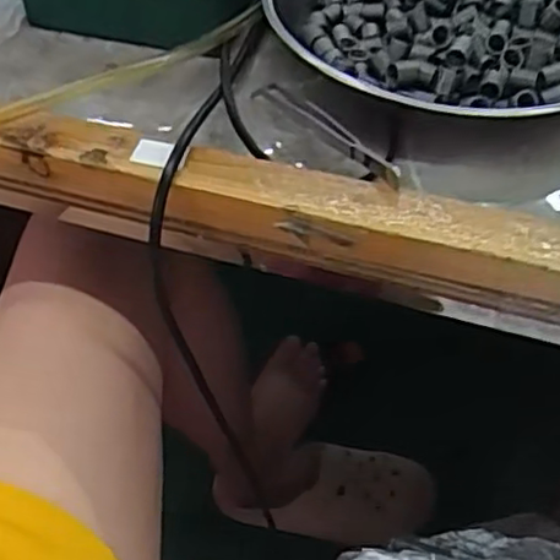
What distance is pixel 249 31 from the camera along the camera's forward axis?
0.458 m

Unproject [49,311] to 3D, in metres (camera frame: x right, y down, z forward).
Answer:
(-0.140, 0.020, 0.460)

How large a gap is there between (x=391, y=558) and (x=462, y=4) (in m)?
0.311

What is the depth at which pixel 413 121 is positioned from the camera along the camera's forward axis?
39.1 cm

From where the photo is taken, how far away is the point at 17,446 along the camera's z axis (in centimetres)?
38.8

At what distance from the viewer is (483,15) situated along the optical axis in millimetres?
419

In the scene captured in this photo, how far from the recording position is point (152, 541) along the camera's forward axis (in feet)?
1.439

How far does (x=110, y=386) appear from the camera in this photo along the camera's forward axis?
43.9 centimetres

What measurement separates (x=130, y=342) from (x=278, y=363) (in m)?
0.563

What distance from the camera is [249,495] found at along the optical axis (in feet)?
3.005

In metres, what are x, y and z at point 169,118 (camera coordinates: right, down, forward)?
(-0.065, -0.093, 0.456)

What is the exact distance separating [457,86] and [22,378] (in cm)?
27.7

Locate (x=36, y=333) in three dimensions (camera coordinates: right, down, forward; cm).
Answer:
(-14.5, 3.2, 44.7)

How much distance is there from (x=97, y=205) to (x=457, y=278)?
18.5 cm

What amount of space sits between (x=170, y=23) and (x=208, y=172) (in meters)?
0.131

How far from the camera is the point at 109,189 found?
1.266 ft

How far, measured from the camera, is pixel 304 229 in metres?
0.356
